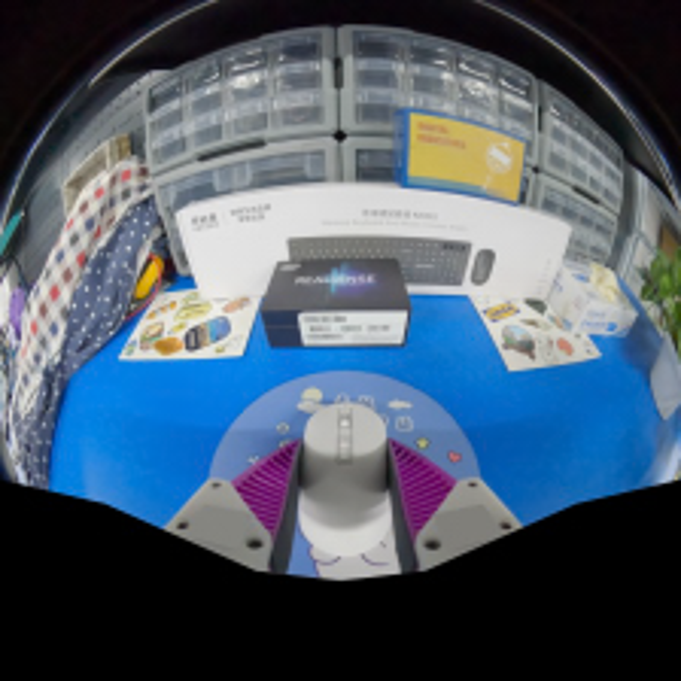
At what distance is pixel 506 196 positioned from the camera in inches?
9.03

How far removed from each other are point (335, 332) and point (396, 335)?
0.201 feet

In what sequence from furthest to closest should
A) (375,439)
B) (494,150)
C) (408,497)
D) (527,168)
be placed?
(527,168) > (494,150) > (375,439) > (408,497)

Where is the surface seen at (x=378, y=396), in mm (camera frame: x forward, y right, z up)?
(232, 33, -51)

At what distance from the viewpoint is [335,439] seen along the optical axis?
13.6cm

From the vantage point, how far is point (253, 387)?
245mm

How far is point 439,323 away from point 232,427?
0.249 m

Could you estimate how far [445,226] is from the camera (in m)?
0.269

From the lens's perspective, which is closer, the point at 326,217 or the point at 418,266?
the point at 326,217

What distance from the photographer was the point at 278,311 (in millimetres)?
247

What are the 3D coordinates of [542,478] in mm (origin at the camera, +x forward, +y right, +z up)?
(158, 181, -125)

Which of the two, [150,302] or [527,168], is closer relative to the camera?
[527,168]

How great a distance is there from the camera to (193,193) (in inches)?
11.42

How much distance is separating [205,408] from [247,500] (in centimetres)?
16.8

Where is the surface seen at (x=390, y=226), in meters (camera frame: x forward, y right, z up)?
(0.275, 0.055, 0.126)

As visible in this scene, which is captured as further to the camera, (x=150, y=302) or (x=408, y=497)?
(x=150, y=302)

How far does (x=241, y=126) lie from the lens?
234mm

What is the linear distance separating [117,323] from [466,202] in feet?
1.645

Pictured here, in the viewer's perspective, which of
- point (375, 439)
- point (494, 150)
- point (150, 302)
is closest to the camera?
point (375, 439)

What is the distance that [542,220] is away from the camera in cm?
24.1

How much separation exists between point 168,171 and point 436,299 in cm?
42.6

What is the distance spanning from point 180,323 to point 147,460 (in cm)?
19.5

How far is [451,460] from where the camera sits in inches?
7.25
